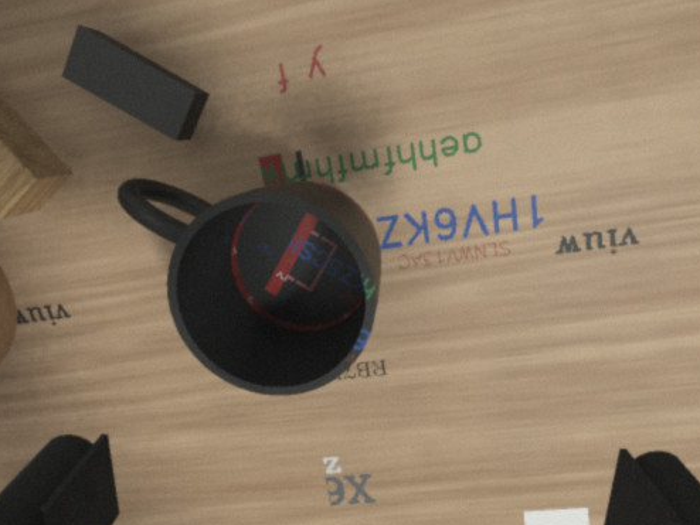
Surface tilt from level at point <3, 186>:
0 deg
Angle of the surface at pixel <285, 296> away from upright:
90 deg
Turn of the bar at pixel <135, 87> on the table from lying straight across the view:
29 deg
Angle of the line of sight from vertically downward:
15 deg
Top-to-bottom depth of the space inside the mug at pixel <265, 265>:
71 mm
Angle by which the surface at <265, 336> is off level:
87 deg
